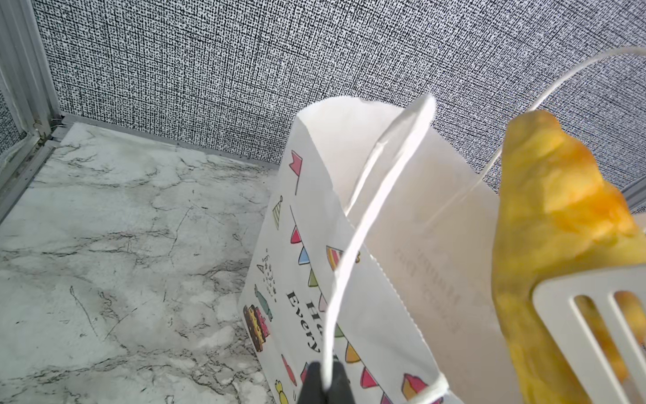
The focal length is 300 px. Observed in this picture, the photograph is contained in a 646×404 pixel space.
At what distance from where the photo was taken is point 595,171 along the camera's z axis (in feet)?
0.417

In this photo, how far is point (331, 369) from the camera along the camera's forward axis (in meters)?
0.079

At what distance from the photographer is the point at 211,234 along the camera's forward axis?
1.311 feet

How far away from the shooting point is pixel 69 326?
0.929 feet

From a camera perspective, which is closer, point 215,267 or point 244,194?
point 215,267

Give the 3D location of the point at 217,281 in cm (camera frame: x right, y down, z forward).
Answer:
(-13.1, 9.2, 36.5)

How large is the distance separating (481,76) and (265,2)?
34.4cm

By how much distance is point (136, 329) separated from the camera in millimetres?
302

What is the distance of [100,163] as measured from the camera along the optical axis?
0.400m

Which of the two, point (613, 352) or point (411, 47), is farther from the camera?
point (411, 47)

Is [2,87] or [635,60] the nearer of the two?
[2,87]

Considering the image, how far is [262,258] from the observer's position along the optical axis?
0.241m

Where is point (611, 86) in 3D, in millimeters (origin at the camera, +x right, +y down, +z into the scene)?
(489, -184, 513)

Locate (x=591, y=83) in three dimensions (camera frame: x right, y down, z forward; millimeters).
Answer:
(448, -186, 506)

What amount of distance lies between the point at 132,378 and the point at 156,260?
0.119m

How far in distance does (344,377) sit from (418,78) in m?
0.477

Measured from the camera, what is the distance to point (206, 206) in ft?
1.389

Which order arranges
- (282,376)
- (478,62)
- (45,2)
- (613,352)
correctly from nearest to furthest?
(613,352) < (282,376) < (45,2) < (478,62)

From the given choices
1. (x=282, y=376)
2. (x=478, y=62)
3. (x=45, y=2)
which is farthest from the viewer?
(x=478, y=62)

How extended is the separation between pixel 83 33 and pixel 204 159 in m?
0.208

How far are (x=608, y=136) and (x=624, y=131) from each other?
0.025 metres

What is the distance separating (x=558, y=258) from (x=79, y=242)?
427 mm

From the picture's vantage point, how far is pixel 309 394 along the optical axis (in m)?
0.073
